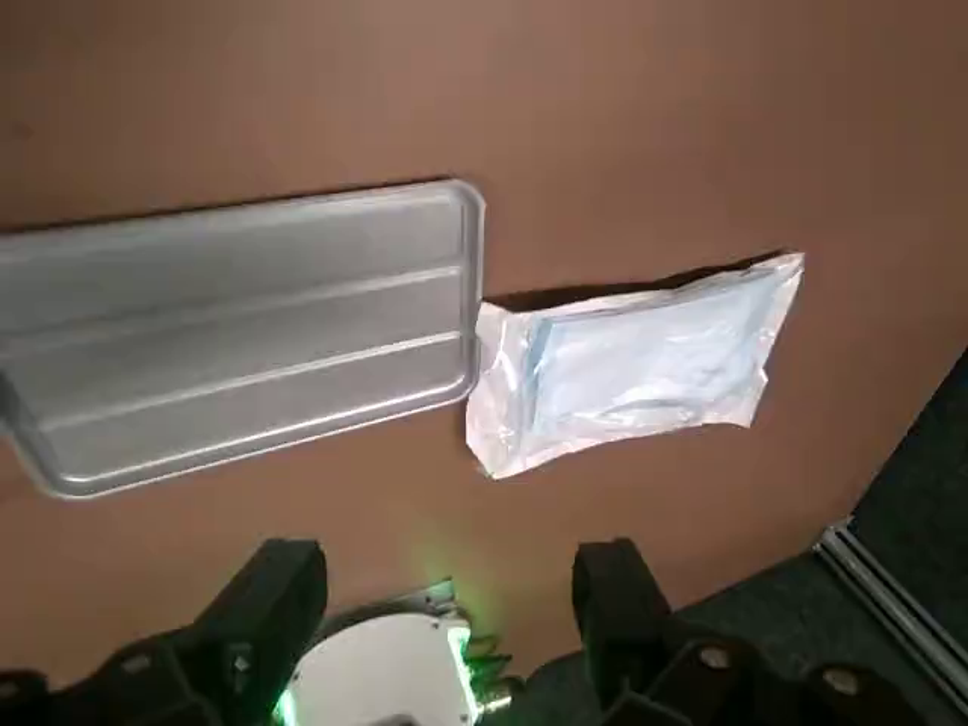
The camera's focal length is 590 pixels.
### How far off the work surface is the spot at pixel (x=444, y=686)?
6.0 cm

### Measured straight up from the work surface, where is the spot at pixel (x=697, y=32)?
0.0 cm

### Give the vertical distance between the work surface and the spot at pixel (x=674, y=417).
3.5 cm

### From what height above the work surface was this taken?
26.7 cm

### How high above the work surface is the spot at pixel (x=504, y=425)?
2.6 cm

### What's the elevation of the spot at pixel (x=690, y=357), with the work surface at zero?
2.7 cm

